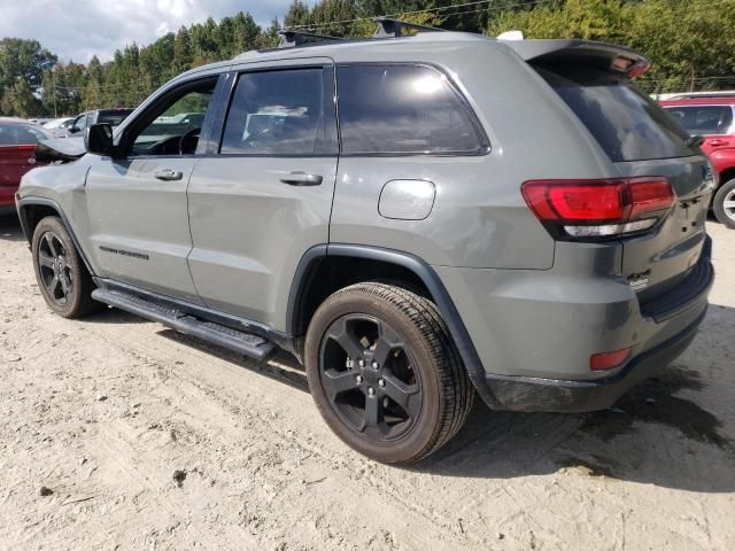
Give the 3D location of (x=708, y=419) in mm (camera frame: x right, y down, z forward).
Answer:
(1786, 756, 3219)

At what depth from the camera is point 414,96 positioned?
2650 mm

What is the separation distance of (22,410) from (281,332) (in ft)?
5.06

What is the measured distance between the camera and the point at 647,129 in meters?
2.64

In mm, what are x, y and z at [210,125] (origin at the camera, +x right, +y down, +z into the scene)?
(-892, -853, 3494)

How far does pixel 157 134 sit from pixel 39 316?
6.30ft

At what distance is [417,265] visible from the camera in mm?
2488

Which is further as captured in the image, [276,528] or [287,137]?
[287,137]

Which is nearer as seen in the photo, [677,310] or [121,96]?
[677,310]

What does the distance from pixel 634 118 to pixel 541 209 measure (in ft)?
2.57

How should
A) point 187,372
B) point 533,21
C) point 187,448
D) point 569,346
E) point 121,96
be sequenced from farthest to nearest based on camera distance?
point 121,96 → point 533,21 → point 187,372 → point 187,448 → point 569,346

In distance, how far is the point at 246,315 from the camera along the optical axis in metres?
3.36

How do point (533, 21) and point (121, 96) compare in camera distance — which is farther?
point (121, 96)

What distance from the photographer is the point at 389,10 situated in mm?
47219

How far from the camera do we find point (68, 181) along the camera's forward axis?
4.40 meters

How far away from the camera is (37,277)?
16.8 ft

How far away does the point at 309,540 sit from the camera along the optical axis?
2.37 meters

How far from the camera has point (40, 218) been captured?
16.9ft

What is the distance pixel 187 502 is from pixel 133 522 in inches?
8.7

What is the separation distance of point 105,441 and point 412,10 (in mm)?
48023

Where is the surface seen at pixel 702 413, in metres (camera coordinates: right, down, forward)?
(1.79, 0.74, 3.28)

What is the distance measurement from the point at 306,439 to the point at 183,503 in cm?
70

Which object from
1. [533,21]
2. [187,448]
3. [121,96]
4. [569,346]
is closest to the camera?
[569,346]
